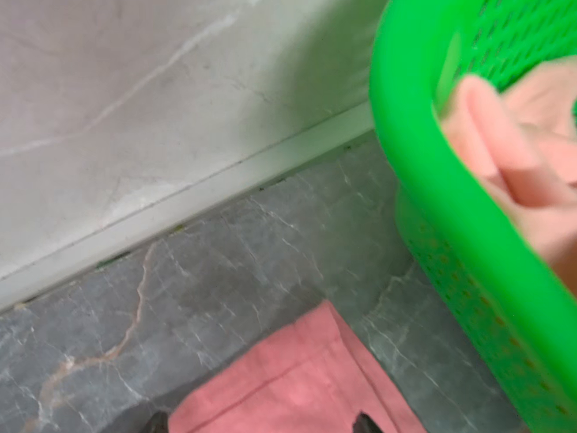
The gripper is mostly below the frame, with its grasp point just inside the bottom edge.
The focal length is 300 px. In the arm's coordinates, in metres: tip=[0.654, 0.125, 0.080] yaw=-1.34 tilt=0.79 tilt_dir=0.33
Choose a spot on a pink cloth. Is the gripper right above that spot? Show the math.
Pink cloth: pixel (260, 428)
Spot straight below the gripper: (272, 401)
Gap right in the image ≈ -0.007 m
Gap up in the image ≈ -0.012 m
Image right, in the arm's axes = (cos(yaw), sin(yaw)) = (cos(-1.34), sin(-1.34)) = (0.229, -0.973)
Image up, in the arm's axes = (-sin(yaw), cos(yaw)) = (0.973, 0.229)
Move = gap right × image right + gap up × image up = -0.007 × (0.229, -0.973) + (-0.012) × (0.973, 0.229) = (-0.013, 0.004) m
Target = tip + move = (0.654, 0.125) + (-0.013, 0.004) = (0.641, 0.129) m
Length of the move = √((-0.013)² + 0.004²) = 0.014 m
Lined up (within 0.02 m)? 0.014 < 0.02, so yes
